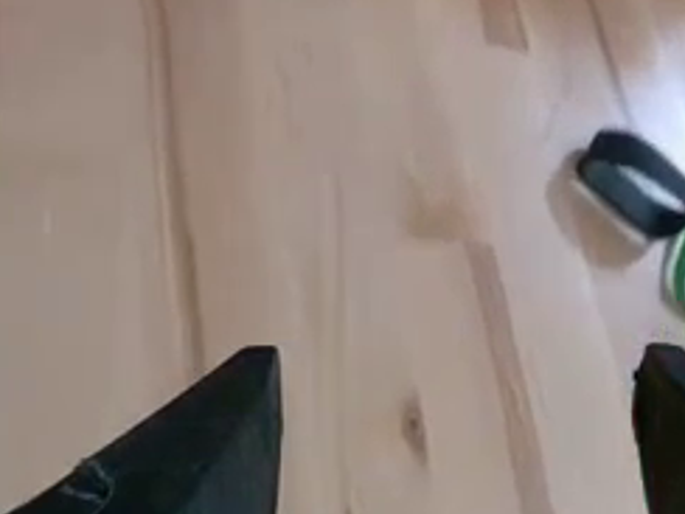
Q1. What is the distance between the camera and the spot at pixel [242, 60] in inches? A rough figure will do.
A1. The spot at pixel [242, 60] has a depth from the camera of 13 inches.

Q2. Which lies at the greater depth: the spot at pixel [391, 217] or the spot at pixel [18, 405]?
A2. Of the pair the spot at pixel [391, 217] and the spot at pixel [18, 405], the one farther out is the spot at pixel [391, 217].

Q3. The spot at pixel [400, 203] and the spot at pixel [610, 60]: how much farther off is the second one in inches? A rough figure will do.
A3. The difference in camera distance, the spot at pixel [610, 60] minus the spot at pixel [400, 203], is 3 inches.

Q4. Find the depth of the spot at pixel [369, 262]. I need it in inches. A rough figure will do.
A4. The photo places the spot at pixel [369, 262] at a depth of 13 inches.

